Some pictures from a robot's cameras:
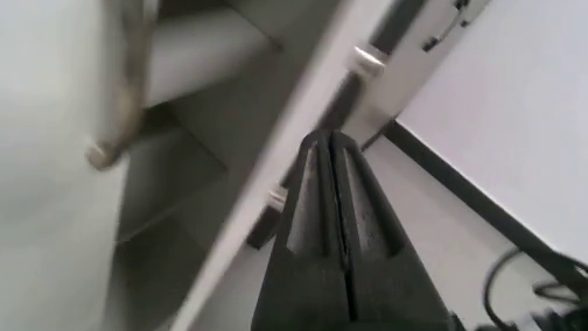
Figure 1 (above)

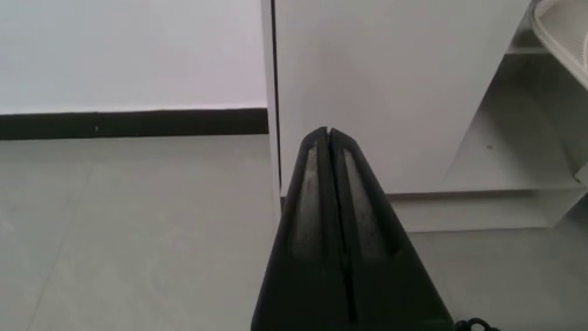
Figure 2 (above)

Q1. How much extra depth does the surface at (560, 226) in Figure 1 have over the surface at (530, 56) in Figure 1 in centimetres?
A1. around 15.6 centimetres

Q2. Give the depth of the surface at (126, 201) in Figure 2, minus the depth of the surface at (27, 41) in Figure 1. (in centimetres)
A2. 63.3 centimetres

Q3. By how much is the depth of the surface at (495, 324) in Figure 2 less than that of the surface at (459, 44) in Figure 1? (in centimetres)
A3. 32.7 centimetres

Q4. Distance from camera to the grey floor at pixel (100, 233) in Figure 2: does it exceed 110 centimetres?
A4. no

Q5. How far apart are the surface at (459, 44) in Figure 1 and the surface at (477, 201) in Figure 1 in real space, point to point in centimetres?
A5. around 48.6 centimetres

